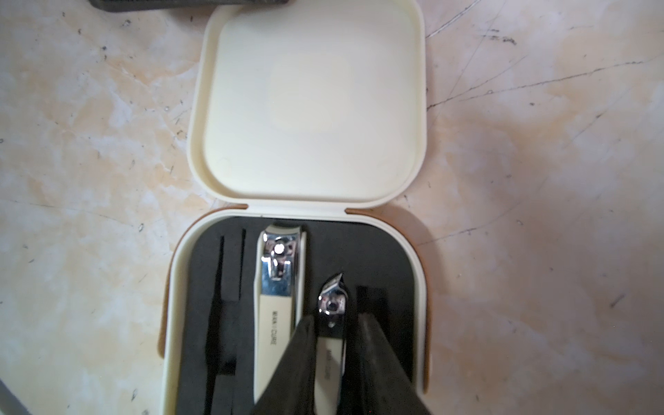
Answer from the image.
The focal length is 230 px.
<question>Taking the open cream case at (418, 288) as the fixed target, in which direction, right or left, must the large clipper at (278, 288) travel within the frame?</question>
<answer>Right</answer>
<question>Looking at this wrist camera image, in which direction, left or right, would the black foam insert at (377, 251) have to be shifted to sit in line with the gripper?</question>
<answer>Left</answer>
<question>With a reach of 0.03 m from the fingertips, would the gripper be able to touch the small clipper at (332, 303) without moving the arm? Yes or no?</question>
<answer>Yes</answer>
